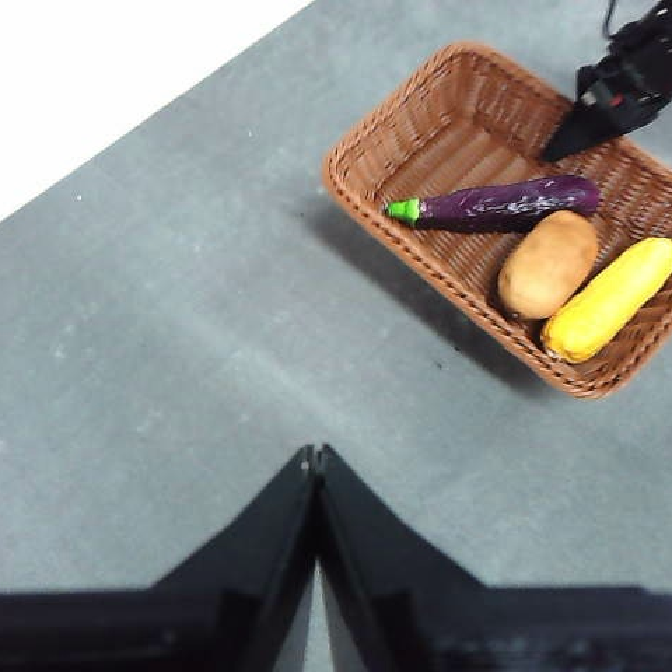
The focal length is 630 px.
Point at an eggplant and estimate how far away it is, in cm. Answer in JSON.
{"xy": [501, 203], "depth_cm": 57.2}
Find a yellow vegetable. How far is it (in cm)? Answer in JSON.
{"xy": [609, 296], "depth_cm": 51.5}
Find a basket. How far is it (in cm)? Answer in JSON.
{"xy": [445, 125], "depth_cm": 66.5}
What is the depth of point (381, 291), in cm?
63.0
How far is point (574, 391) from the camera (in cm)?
48.4
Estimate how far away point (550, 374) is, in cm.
49.3
